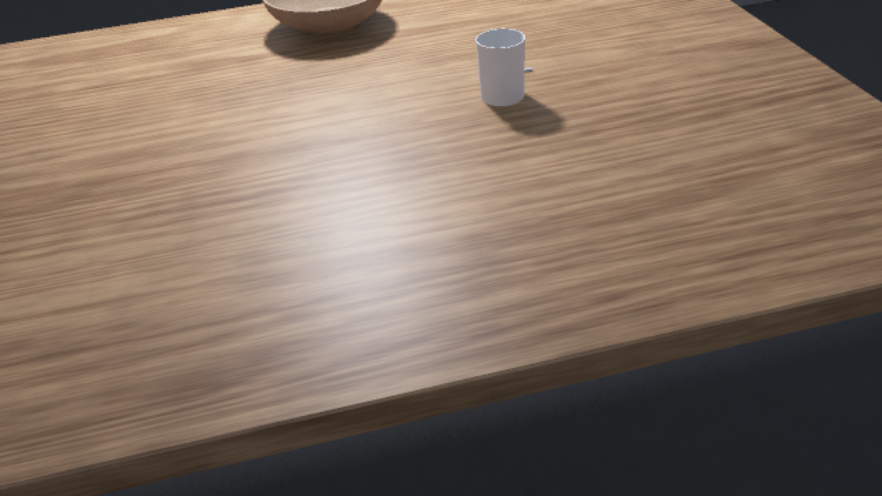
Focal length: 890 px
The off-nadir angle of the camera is 54°.
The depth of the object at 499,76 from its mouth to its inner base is 6.0 centimetres.
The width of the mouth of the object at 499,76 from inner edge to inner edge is 5.0 centimetres.
